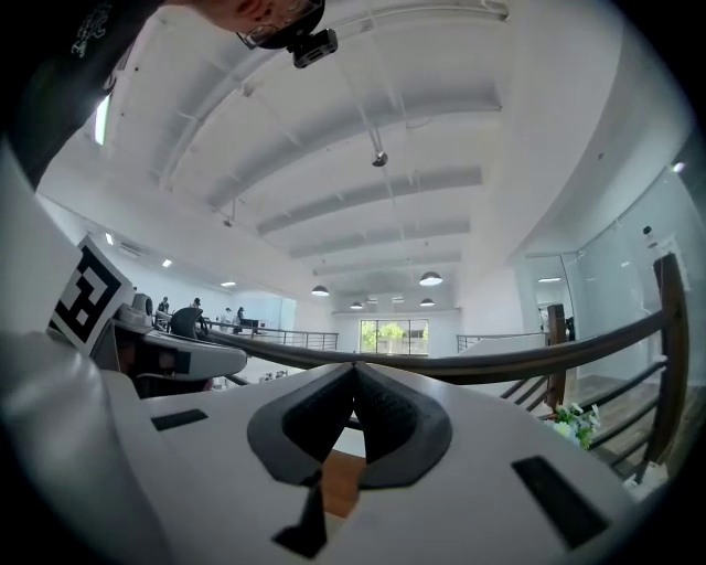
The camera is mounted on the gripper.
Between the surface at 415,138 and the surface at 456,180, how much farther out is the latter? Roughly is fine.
Roughly 2 ft.
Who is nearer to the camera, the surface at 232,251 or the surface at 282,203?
The surface at 282,203.
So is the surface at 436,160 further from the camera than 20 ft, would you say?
No.
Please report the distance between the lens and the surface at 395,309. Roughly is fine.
Roughly 20 ft.
